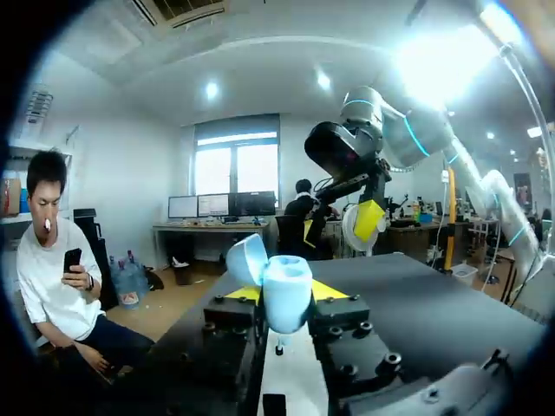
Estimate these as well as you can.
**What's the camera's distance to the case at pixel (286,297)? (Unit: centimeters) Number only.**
8.5

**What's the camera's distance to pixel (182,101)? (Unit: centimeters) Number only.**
212.5

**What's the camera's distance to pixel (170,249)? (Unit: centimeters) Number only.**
253.0

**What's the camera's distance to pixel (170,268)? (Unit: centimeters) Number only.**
243.1

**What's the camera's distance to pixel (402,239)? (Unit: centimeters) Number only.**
129.4

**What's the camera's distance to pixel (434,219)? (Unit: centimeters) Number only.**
164.6

